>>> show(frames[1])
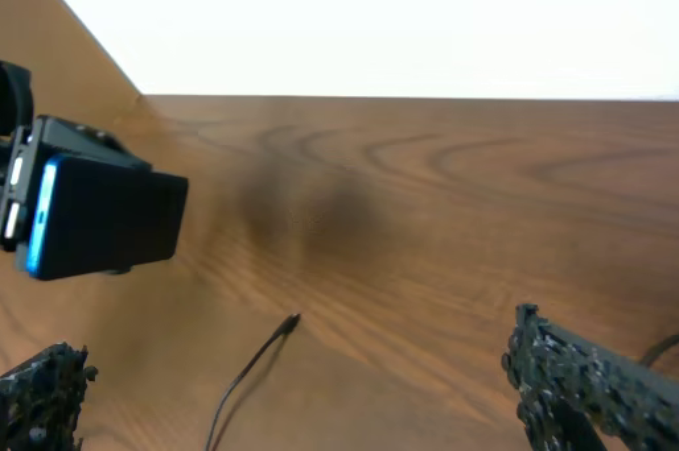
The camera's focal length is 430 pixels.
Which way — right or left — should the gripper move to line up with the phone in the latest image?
left
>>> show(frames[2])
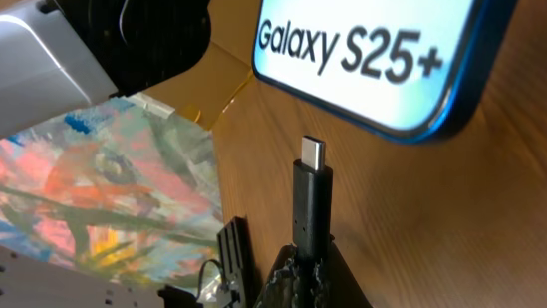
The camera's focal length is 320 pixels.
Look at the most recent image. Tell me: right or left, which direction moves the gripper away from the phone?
left
